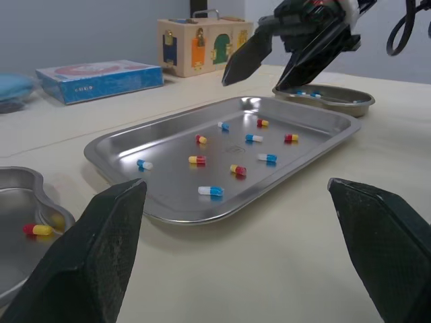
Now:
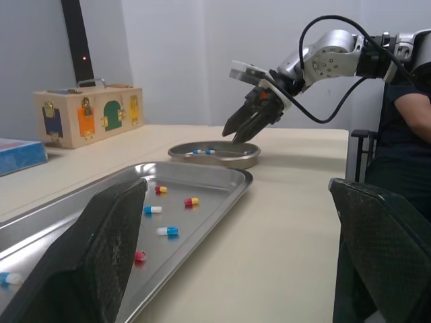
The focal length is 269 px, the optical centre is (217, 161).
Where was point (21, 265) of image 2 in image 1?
[150, 158]
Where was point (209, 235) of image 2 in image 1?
[306, 169]
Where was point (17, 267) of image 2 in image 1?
[148, 159]
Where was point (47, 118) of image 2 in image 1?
[166, 45]
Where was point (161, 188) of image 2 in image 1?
[263, 121]
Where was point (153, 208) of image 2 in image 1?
[255, 136]
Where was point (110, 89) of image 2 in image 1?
[222, 21]
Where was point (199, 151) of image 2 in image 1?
[303, 93]
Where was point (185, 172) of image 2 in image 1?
[288, 110]
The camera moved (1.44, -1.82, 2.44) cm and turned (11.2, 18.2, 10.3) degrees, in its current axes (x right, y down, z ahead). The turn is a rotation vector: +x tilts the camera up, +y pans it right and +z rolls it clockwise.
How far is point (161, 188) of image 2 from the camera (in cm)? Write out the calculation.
In image 1: (263, 121)
Lens distortion: small
Without the rotation = (263, 121) rotated by (-11.2, -18.2, -10.3) degrees = (174, 174)
Shift in y = 174 - 188 = -14 px
Pixels from centre = 174 - 161 = 13 px
Depth = (focal length * move down - pixels from centre * move ahead) / shift = (269 * (-1.82) - 13 * 2.44) / (-14) = (-489.58 - 31.72) / (-14) = -521.3 / (-14) = 37.2 cm
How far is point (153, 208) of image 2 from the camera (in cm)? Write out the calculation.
In image 1: (255, 136)
Lens distortion: small
Without the rotation = (255, 136) rotated by (-11.2, -18.2, -10.3) degrees = (169, 190)
Shift in y = 190 - 208 = -18 px
Pixels from centre = 190 - 161 = 29 px
Depth = (focal length * move down - pixels from centre * move ahead) / shift = (269 * (-1.82) - 29 * 2.44) / (-18) = (-489.58 - 70.76) / (-18) = -560.34 / (-18) = 31.1 cm
